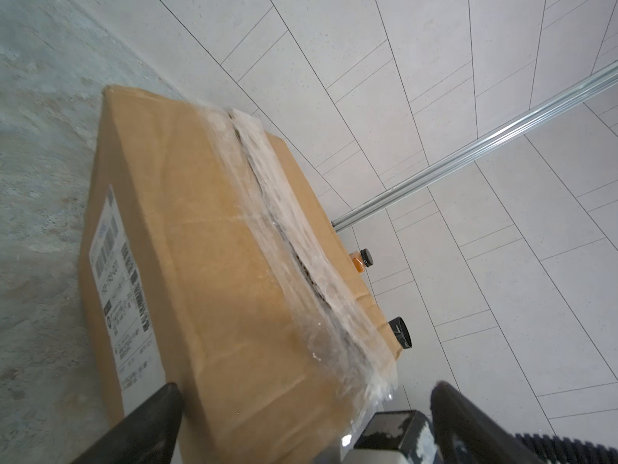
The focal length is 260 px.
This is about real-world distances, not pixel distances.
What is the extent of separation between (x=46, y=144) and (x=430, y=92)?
25.44 inches

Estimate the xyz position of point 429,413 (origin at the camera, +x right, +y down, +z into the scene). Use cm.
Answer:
(29.2, 41.2, 60.8)

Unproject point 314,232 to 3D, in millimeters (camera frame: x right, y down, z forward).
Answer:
(3, 1, 162)

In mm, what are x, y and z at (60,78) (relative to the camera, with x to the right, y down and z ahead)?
(-261, -150, 276)

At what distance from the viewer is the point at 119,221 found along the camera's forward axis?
12.3 centimetres

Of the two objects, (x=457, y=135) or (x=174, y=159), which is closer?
(x=174, y=159)

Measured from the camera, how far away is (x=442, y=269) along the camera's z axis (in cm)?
70.2

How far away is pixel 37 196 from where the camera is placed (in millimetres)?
212

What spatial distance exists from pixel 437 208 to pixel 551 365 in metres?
0.417

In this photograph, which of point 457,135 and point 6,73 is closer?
point 6,73

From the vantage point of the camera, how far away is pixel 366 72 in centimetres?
52.3

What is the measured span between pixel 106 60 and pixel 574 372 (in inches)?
36.83

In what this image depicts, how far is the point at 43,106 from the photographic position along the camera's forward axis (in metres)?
0.249

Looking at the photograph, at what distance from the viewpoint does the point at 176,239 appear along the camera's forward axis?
10.7 cm

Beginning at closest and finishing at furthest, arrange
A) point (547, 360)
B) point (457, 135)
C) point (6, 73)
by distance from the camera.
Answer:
point (6, 73) → point (547, 360) → point (457, 135)

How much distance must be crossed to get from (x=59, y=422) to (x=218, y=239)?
0.177 metres

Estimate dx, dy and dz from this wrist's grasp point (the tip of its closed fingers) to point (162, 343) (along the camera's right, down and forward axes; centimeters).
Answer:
(-5.8, -1.4, 1.1)

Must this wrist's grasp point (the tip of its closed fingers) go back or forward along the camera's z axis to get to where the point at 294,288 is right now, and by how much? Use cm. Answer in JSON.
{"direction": "forward", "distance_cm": 3.7}

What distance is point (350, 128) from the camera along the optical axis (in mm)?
621

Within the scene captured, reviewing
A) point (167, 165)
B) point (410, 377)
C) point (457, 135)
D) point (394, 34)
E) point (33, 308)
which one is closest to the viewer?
point (167, 165)

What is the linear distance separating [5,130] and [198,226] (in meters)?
0.238

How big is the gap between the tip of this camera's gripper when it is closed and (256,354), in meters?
0.025

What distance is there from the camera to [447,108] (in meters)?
0.626

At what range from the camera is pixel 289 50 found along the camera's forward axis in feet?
1.530

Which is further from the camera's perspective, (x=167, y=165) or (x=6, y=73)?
(x=6, y=73)

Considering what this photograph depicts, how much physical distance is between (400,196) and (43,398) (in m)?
0.836

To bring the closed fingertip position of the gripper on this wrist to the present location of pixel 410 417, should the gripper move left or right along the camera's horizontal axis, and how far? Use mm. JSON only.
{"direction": "right", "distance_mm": 47}
